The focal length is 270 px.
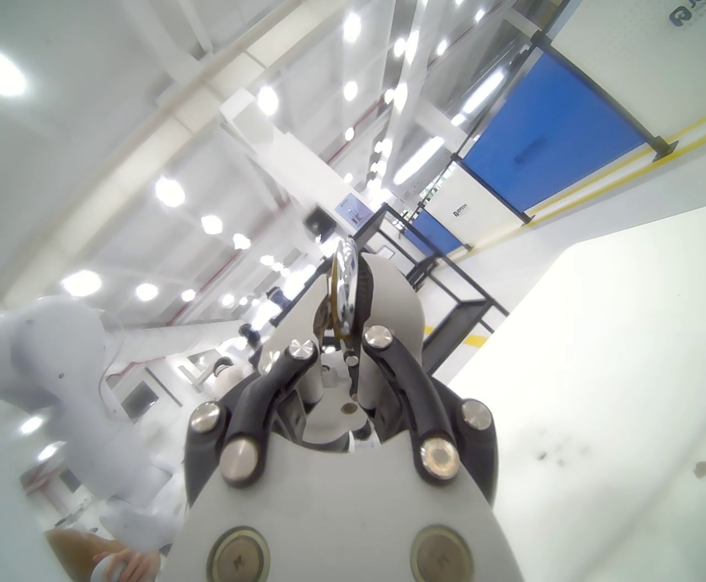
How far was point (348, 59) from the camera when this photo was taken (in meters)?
3.683

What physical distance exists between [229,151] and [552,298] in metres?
4.053

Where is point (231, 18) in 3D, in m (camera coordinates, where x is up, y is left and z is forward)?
(2.683, 1.207, 2.516)

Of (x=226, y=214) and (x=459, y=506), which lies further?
(x=226, y=214)

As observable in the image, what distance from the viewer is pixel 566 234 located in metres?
1.986

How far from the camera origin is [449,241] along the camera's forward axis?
410.5 centimetres

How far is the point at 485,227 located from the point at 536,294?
332.9cm

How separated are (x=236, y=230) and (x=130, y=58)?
294.4cm

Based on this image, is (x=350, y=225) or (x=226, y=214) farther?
(x=226, y=214)

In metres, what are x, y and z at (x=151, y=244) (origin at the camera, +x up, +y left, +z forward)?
(0.508, 2.758, 3.593)

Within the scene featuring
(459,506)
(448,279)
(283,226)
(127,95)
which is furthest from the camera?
(283,226)

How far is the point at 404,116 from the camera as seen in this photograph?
16.422ft

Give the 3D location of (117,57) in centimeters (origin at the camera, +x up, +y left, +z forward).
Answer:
(193.7, 201.6, 206.6)

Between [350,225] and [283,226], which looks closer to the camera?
[350,225]

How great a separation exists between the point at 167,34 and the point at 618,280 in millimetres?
3502

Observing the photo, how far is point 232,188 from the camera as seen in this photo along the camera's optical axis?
4.069 meters

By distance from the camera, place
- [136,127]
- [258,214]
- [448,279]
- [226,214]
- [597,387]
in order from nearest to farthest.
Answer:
[597,387] < [136,127] < [448,279] < [226,214] < [258,214]

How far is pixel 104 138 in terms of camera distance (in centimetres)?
244.8

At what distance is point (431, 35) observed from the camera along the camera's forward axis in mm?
3827

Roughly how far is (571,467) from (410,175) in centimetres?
650.7

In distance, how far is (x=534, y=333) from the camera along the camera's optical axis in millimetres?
459

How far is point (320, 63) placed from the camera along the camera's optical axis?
3424 mm

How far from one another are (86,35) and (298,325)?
3.282 metres
